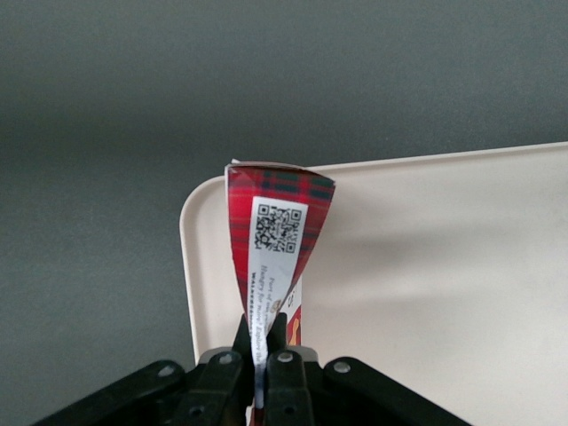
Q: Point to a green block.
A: Not in view
Q: Check whether the surface at (405, 392) lies at a greater depth than the surface at (230, 289). (Y/N)
A: N
Q: How far apart, point to point, are the tray located at (443, 293) and the surface at (298, 248)?
A: Approximately 0.194 metres
